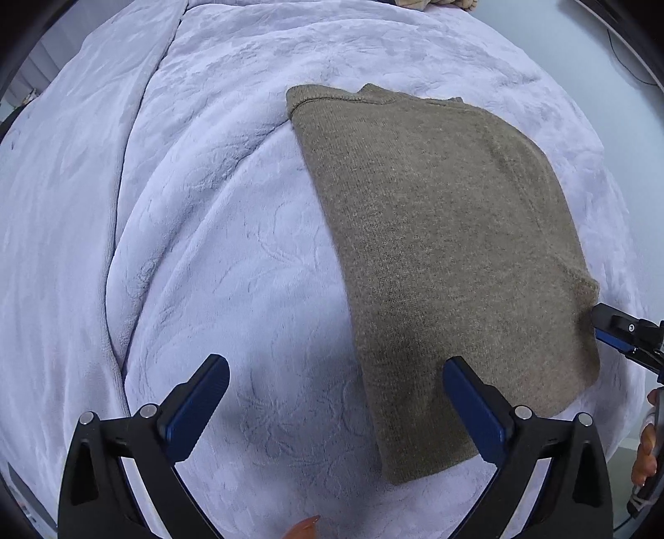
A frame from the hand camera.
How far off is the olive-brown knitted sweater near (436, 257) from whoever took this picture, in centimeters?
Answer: It's about 14.4cm away.
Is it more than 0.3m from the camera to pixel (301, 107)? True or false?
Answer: False
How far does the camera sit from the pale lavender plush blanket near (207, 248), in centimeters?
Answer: About 15.4cm.
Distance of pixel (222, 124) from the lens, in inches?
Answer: Looks like 6.4in.
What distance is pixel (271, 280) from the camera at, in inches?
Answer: 6.1in from the camera.
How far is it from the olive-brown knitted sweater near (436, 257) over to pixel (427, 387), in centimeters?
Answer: That's roughly 7.5cm.
